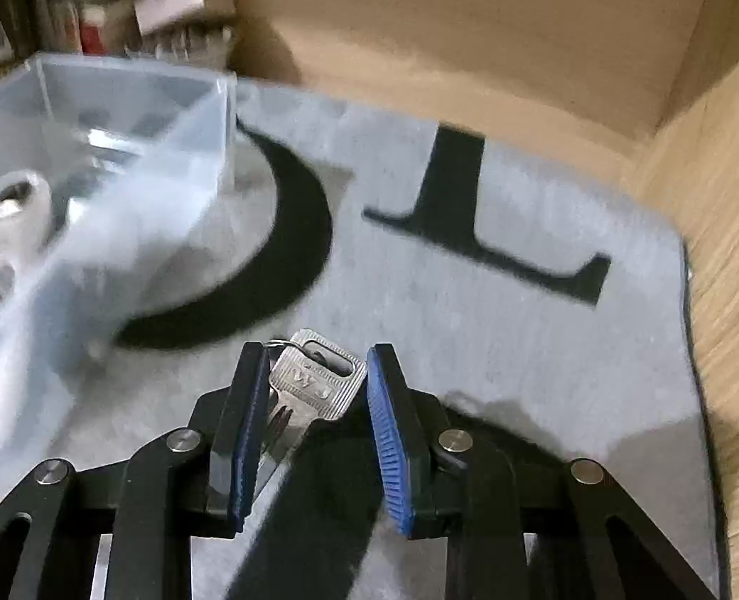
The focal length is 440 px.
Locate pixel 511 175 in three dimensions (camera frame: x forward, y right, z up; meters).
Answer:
(0.319, 0.112, 0.094)

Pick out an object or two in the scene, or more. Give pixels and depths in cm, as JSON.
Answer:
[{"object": "keys", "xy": [315, 385], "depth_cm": 14.5}]

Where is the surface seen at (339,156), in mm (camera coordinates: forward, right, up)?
(303, -21, 103)

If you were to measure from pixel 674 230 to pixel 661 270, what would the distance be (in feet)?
0.14

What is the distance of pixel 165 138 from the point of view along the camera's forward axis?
167mm

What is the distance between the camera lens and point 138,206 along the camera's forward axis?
0.546 feet

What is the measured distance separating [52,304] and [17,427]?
66 mm

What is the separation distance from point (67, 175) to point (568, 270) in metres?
0.34

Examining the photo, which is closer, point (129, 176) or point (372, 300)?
point (129, 176)

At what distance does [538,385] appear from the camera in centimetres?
21.2

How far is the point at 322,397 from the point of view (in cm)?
14.5

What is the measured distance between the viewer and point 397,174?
30.0 cm

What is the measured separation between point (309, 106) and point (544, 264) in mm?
226

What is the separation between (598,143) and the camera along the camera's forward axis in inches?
14.59

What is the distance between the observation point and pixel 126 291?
183 mm

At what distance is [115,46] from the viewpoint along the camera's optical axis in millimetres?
302

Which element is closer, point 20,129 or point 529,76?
point 20,129

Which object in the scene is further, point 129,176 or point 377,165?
point 377,165
